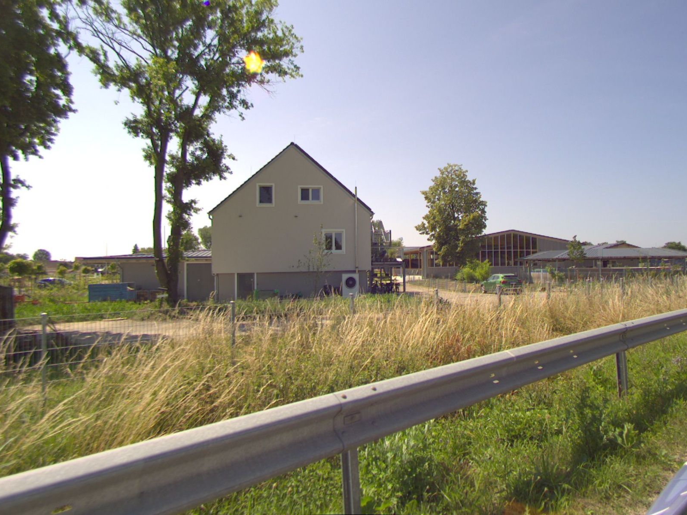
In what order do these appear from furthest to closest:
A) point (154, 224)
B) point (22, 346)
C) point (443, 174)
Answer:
point (443, 174)
point (154, 224)
point (22, 346)

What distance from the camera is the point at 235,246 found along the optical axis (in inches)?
1139

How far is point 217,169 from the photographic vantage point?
23.4 m

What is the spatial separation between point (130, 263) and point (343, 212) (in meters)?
14.9

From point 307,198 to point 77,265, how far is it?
40593 mm

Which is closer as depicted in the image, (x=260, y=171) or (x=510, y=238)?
(x=260, y=171)

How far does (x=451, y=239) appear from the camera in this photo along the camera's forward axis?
52944 millimetres

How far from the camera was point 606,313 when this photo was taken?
31.7 feet

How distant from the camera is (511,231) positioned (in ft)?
227

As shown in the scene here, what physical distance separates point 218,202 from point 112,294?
8.34m

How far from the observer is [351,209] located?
29611mm

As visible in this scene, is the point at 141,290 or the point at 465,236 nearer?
the point at 141,290

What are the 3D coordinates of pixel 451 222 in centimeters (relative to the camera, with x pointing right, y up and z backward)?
(1424, 442, -5581)

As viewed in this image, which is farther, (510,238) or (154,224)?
(510,238)

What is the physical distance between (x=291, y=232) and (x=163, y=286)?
970cm

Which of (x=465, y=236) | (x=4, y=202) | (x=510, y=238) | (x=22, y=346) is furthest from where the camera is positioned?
(x=510, y=238)

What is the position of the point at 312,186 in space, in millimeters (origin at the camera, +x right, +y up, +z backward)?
(-2122, 4756, -29531)

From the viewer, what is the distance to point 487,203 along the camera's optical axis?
175 feet

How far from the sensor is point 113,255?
2926 centimetres

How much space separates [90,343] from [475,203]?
160ft

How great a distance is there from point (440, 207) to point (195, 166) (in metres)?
37.4

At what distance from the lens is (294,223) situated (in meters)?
29.3

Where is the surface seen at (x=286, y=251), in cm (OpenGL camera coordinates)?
(-389, 41, -2920)
